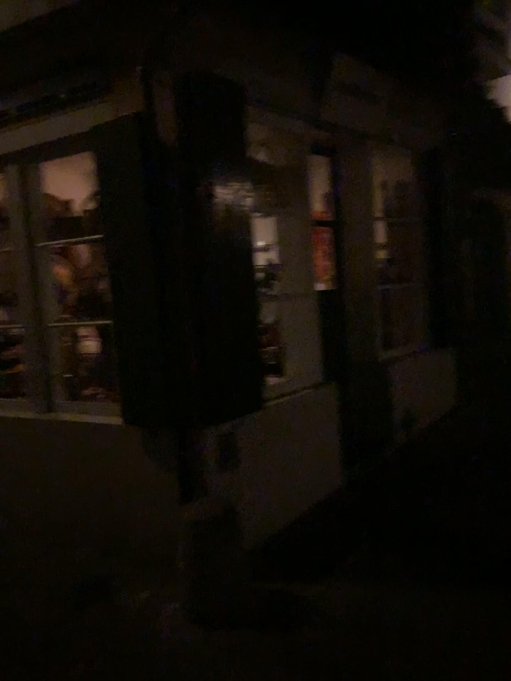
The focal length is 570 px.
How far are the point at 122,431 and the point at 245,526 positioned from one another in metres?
0.86

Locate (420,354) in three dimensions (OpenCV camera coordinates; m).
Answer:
(1.39, 0.17, 4.75)

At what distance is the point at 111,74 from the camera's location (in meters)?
2.88

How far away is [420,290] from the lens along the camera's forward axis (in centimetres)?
486

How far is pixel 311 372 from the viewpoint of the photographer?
414 cm

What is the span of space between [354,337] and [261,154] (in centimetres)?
160

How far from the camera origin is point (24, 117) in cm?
311

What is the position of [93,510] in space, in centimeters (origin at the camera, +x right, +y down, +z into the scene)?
(-89, 98, 315)

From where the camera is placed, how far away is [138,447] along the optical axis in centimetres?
312

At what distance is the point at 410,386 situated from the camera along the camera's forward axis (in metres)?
4.58

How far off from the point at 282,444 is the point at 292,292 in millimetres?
1108

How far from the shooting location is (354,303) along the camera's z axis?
14.8ft

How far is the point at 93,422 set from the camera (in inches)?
126

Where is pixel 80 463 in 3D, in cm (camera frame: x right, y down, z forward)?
(-101, 75, 329)

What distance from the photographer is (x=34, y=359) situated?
3.53 m
